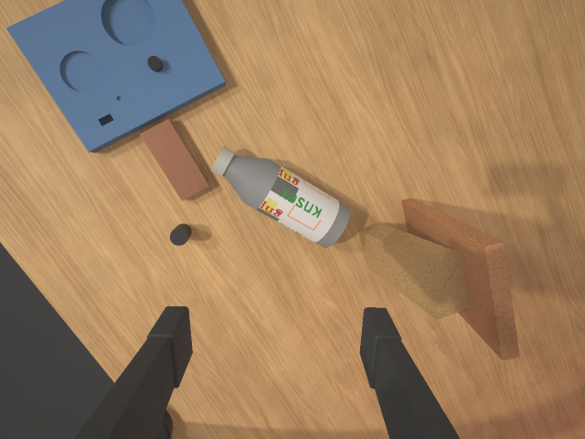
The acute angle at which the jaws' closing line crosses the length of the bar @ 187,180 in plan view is 60 deg.
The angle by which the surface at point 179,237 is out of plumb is 90 deg.
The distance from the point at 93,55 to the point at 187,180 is 15 cm.
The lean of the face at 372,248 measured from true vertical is 0 deg.
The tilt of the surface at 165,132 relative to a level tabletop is 0 deg.
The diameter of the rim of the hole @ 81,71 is 4 cm.
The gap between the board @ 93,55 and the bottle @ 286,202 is 6 cm.
